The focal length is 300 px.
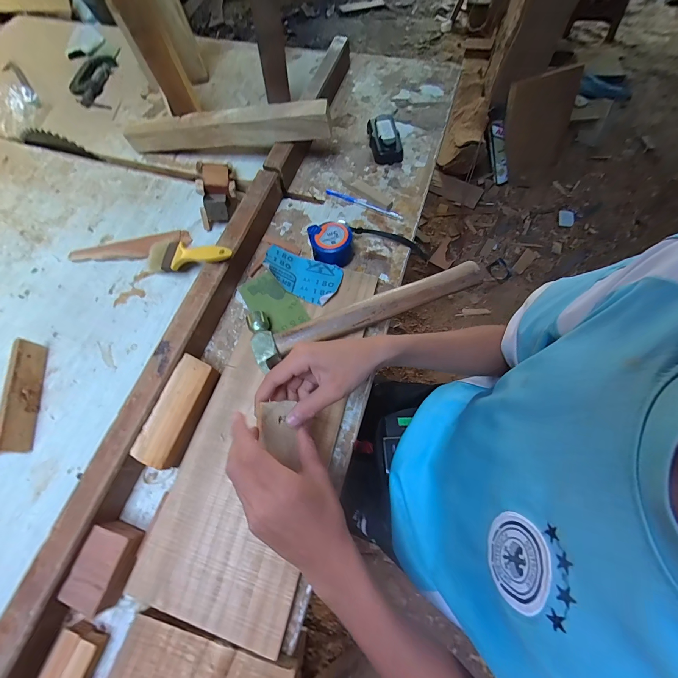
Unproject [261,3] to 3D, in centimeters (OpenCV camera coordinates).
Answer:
(-11.8, -50.9, 45.7)

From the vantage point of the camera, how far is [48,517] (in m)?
0.350

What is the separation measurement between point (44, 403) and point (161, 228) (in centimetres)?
30.8

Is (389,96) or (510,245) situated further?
(510,245)

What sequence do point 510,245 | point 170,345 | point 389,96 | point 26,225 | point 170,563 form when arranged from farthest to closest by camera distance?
point 510,245, point 389,96, point 26,225, point 170,345, point 170,563

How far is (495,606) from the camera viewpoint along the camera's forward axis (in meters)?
0.208

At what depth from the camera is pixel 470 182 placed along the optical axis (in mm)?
1438

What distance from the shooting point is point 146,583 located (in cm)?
30.8

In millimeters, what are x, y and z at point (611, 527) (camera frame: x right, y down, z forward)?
(140, 97, 155)

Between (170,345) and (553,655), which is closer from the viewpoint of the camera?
(553,655)

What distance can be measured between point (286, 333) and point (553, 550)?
0.306 metres

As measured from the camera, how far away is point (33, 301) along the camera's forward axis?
47.3 cm

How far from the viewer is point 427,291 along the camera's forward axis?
1.285 ft

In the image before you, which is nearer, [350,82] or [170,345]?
[170,345]

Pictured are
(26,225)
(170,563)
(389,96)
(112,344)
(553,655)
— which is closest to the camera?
(553,655)

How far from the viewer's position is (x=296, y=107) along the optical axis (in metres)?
0.474

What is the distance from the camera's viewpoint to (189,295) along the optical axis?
40.2 centimetres

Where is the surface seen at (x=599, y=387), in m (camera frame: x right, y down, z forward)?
(0.158, 0.030, 0.183)

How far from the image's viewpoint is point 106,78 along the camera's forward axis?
0.715 meters

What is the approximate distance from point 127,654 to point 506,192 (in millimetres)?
1833

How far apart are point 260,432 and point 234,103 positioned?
736mm

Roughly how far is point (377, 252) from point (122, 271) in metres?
0.408

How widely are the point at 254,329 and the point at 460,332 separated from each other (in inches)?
9.89
